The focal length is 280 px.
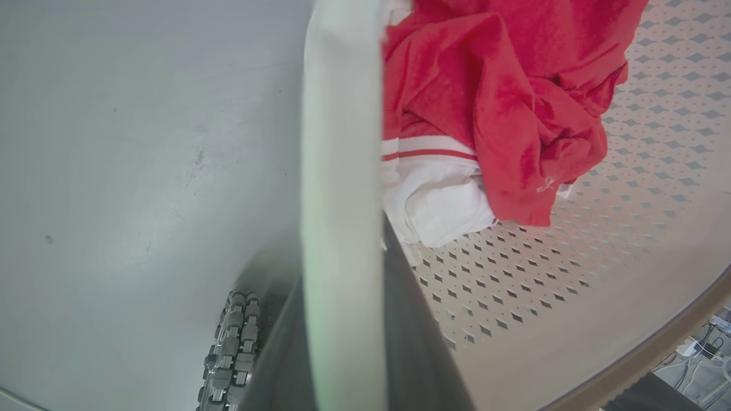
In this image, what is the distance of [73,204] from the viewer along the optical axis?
1.228ft

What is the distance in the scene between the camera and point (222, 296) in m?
0.448

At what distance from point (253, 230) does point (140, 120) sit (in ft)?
0.703

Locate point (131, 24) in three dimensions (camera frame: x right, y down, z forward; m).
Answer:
(-0.291, -0.215, 0.331)

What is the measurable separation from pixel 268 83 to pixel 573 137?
0.352m

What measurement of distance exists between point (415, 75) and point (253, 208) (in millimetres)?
327

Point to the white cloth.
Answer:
[440, 200]

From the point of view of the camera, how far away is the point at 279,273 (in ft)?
1.559

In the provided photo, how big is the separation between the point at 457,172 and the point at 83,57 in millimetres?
467

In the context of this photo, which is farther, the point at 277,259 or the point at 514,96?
the point at 277,259

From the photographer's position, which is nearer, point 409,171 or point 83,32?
point 409,171

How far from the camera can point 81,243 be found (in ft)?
1.264

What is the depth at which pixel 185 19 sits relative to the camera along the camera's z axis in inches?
13.51

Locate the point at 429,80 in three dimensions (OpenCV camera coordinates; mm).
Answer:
(47, -85, 201)

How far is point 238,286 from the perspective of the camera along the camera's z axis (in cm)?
46.1

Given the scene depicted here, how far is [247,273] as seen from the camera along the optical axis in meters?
0.461

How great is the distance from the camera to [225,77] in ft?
1.197
